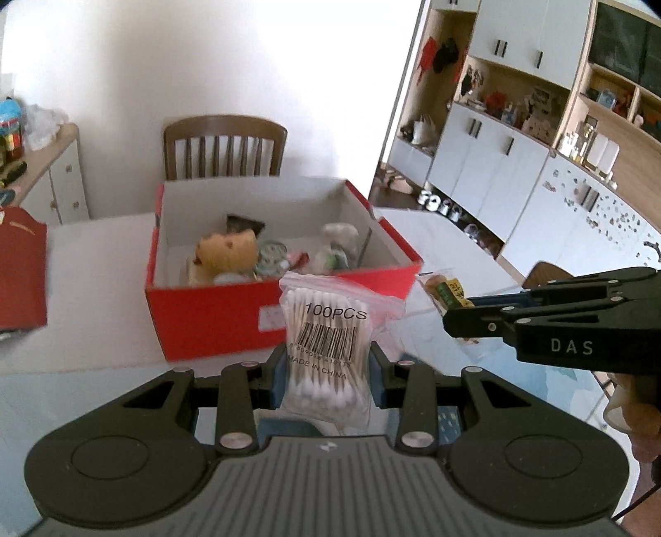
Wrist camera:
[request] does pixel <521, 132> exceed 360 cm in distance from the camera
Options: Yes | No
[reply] No
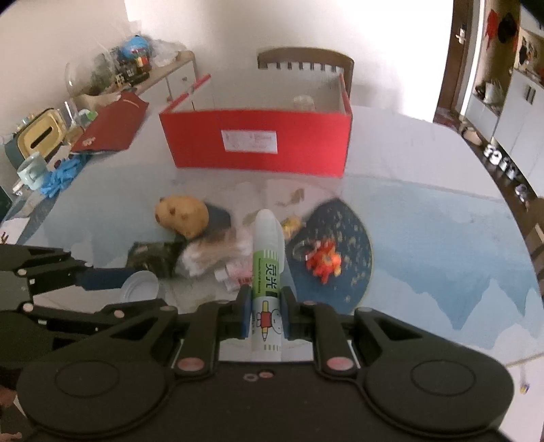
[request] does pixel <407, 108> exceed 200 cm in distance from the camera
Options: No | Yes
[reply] No
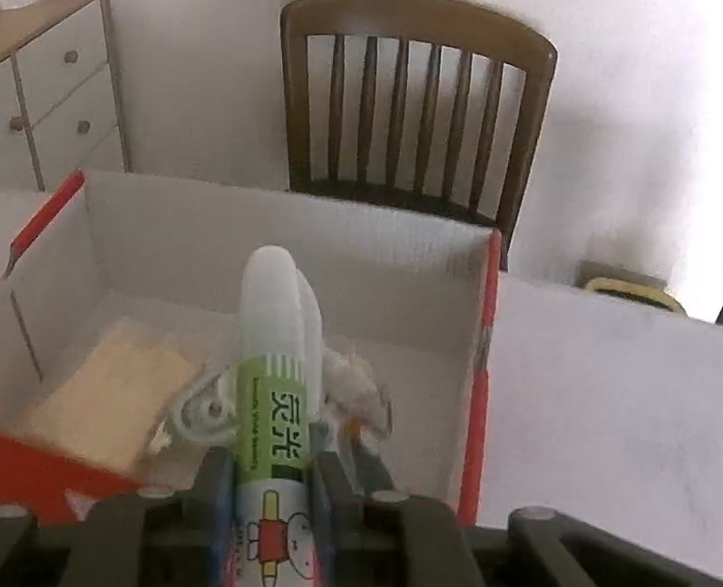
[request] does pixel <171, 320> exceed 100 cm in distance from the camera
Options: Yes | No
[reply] No
